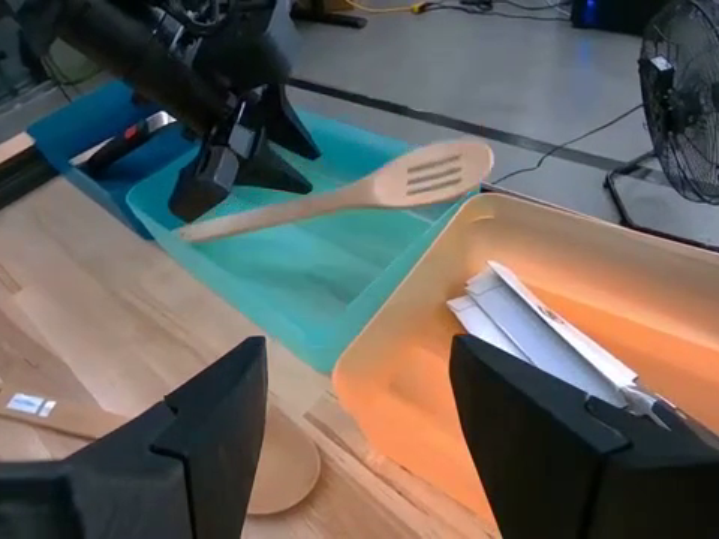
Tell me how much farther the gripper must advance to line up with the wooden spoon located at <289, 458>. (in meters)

Around 0.142 m forward.

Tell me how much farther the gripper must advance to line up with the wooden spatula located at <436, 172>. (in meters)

Around 0.263 m forward.

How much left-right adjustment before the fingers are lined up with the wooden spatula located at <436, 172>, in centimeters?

7.3 cm right, roughly.

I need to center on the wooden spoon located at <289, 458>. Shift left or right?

Pretty sure it's left.

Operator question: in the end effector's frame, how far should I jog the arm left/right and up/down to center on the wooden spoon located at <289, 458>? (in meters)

Go 0.030 m left and 0.156 m down.

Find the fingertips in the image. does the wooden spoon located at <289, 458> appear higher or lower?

In the image, the wooden spoon located at <289, 458> appears lower than the fingertips.

